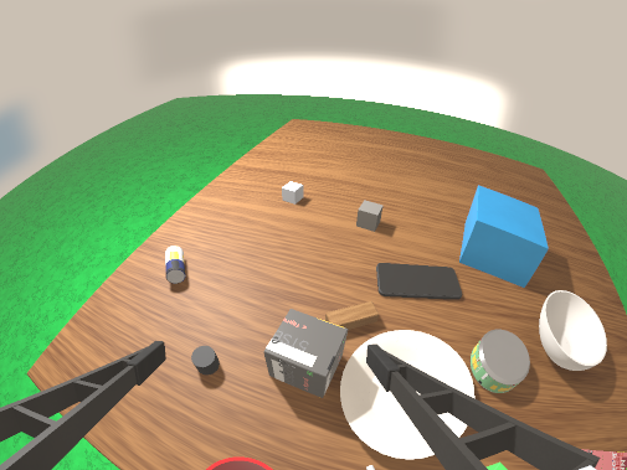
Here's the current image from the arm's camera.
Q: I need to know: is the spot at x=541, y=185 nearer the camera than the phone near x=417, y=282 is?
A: No
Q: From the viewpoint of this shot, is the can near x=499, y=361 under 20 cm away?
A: No
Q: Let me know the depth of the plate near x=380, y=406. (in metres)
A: 0.289 m
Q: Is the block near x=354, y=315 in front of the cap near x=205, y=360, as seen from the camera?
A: No
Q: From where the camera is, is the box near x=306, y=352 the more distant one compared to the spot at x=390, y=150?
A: No
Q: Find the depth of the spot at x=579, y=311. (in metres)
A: 0.338 m
